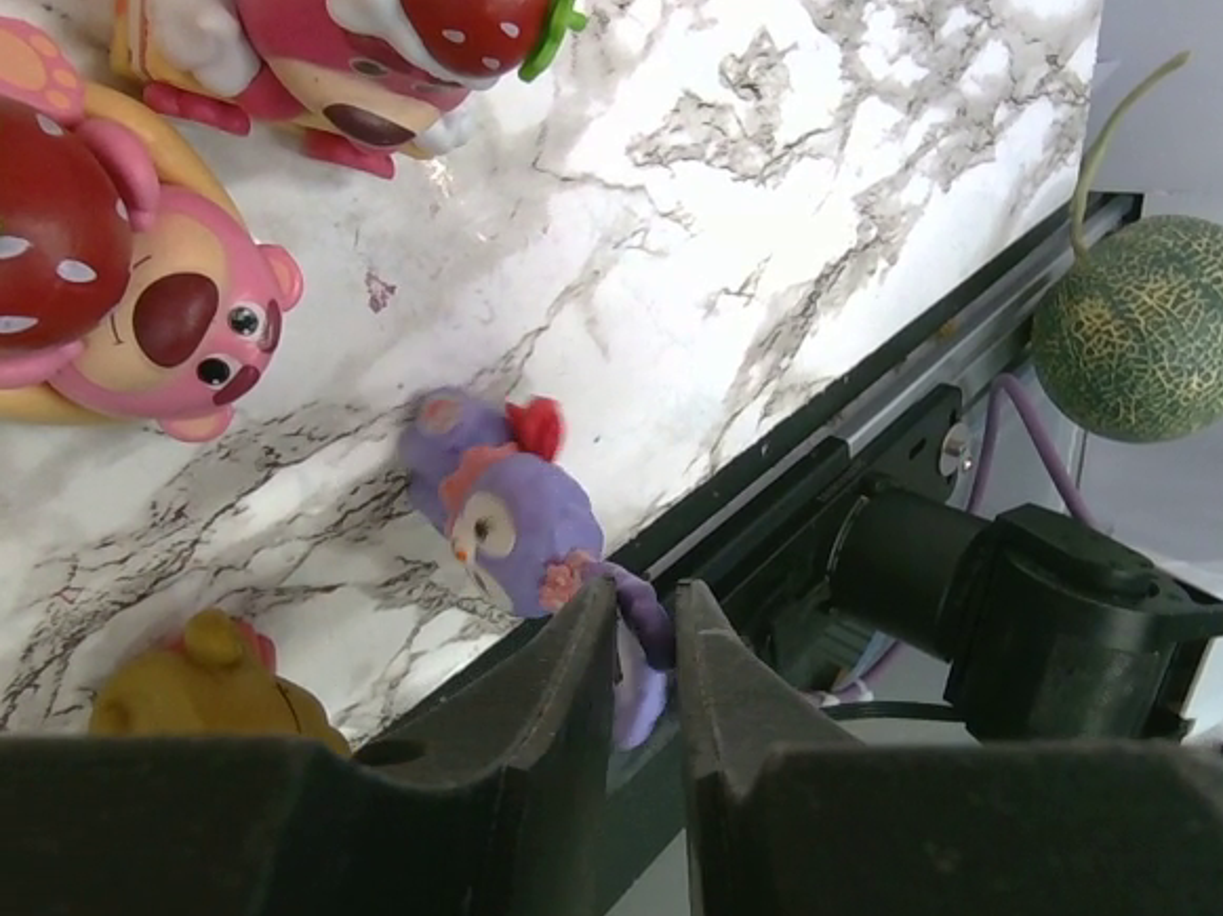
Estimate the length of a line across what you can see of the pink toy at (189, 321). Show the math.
Actual size ≈ 3.3 cm
Opposite edges: (132, 417), (243, 231)
Size in the image = √((243 - 132)² + (417 - 231)²) = 217 px
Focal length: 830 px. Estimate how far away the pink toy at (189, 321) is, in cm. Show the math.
Depth = focal length · actual size / size in the image = 830 · 3.3 / 217 = 12.6 cm
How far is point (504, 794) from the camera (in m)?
0.062
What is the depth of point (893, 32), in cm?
28.7
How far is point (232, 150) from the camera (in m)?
0.149
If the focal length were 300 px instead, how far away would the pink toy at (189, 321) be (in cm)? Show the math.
Depth = focal length · actual size / size in the image = 300 · 3.3 / 217 = 4.6 cm
